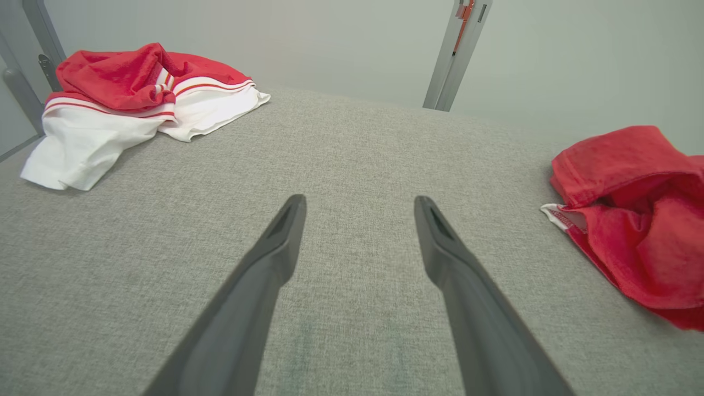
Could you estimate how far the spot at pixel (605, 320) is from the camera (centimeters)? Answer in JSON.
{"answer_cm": 17.0}
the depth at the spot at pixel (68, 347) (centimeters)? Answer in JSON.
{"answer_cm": 12.6}
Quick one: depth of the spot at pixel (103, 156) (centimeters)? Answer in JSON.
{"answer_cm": 20.4}
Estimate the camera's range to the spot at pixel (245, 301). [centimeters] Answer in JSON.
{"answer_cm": 6.5}
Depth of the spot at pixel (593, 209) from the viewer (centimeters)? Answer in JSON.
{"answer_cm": 21.3}
